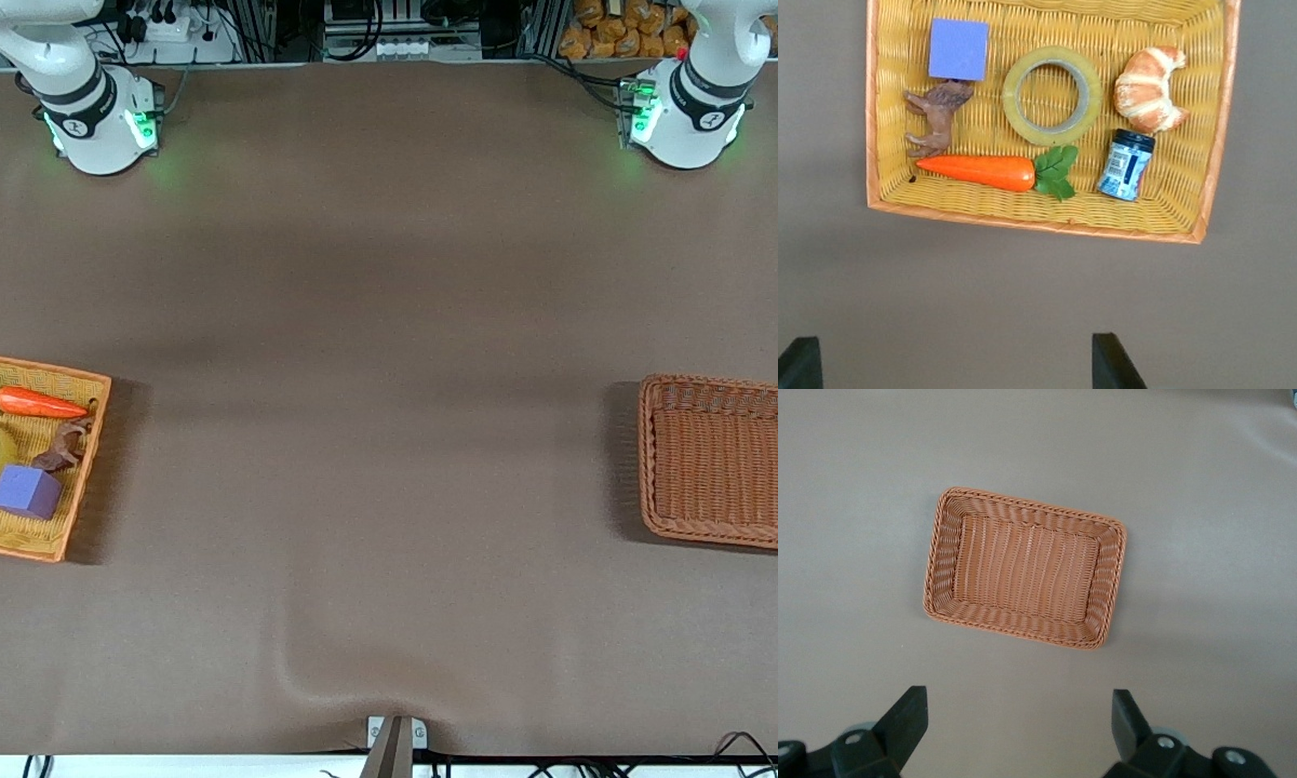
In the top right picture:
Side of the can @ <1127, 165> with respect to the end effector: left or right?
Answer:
right
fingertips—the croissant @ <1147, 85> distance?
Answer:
42.9 cm
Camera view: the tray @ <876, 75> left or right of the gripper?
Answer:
left
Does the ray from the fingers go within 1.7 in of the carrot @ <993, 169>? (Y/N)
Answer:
Y
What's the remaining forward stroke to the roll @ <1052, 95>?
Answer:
41.3 cm
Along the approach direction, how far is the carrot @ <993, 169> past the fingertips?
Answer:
39.4 cm
